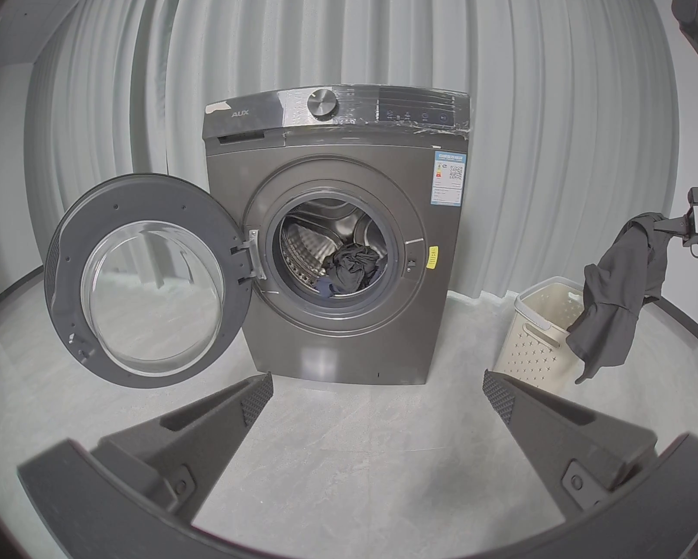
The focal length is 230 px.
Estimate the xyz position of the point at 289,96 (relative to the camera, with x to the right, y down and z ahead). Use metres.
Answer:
(-0.131, -0.368, 0.370)

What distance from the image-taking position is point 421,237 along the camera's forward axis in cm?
48.0

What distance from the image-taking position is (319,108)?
36.0 cm

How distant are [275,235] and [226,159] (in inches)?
8.40

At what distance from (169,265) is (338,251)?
49.4 centimetres

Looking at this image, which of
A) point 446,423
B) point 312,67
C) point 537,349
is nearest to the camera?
point 537,349

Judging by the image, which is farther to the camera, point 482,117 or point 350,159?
point 482,117

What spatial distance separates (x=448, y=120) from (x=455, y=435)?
0.813 meters

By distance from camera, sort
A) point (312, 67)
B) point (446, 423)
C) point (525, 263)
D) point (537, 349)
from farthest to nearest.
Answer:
point (525, 263), point (312, 67), point (446, 423), point (537, 349)

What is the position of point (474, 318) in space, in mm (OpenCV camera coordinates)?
(630, 209, 1030)

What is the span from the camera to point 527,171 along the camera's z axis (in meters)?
0.809

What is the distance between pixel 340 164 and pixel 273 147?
15.0 centimetres

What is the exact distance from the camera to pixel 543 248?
98.1 centimetres

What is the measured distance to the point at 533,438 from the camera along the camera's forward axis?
0.054m

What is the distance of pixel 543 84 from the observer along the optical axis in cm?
58.0

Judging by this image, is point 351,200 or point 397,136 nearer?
point 397,136

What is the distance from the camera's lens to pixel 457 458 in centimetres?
48.6

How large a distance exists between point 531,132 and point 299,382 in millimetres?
1472

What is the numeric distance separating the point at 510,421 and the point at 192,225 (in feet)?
1.748

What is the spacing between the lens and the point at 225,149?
435mm

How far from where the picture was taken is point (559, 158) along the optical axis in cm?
74.5

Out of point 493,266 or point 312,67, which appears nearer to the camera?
point 312,67

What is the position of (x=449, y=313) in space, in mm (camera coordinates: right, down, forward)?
(511, 181, 1089)
